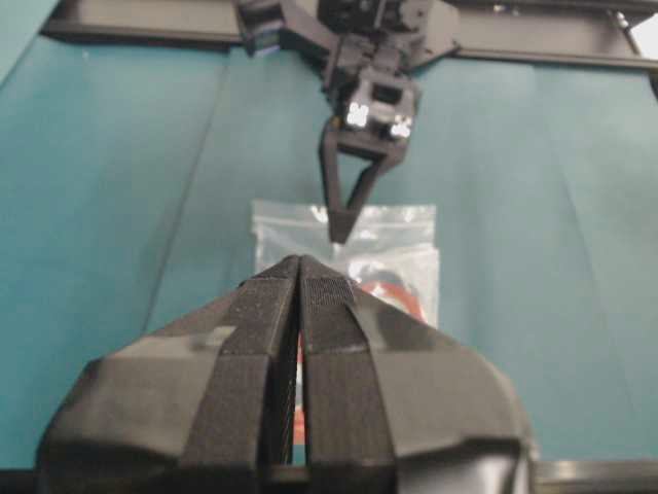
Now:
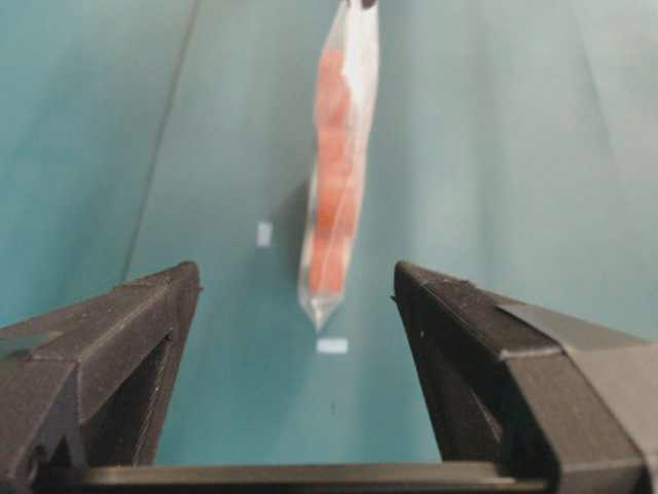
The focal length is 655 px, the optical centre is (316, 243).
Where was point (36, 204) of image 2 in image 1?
[40, 312]
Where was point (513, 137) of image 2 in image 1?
[498, 257]
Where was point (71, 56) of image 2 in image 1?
[84, 174]
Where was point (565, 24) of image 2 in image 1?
[546, 153]
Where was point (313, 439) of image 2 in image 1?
out of view
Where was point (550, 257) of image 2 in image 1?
[535, 375]
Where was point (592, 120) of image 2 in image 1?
[573, 243]
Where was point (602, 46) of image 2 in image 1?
[581, 174]
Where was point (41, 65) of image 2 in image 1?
[55, 182]
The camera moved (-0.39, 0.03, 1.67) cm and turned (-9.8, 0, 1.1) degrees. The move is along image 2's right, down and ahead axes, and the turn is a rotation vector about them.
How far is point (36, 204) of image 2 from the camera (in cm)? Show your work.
Match in image 1: (40, 312)
Lens distortion: small
Corrected for the turn = (40, 312) rotated by (9.8, 0, -1.1) degrees = (41, 205)
Shift in x = 41 − 36 = 5 px, too small to triangulate
Estimated depth ≈ 37.7 cm
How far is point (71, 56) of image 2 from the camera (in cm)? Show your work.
Match in image 1: (84, 174)
Lens distortion: small
Corrected for the turn = (84, 174) rotated by (9.8, 0, -1.1) degrees = (74, 62)
Shift in y = 62 − 56 = 6 px, too small to triangulate
Estimated depth ≈ 44.8 cm
